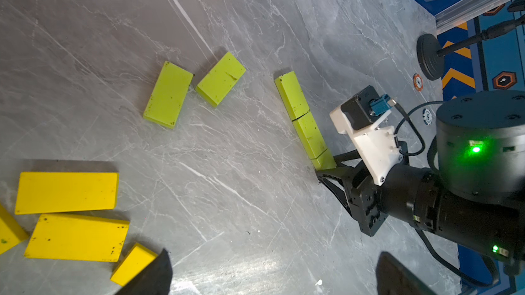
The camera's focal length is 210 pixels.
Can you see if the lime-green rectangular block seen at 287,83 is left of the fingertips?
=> no
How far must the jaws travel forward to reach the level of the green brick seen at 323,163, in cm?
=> 20.7 cm
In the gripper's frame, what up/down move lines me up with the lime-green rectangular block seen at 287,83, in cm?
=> up by 2.7 cm
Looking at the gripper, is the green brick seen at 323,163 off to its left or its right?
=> right
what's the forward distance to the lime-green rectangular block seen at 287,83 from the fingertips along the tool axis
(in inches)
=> 9.4 in
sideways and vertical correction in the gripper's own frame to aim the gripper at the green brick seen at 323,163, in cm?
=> right by 7.1 cm, then down by 7.6 cm
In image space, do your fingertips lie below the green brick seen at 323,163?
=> yes
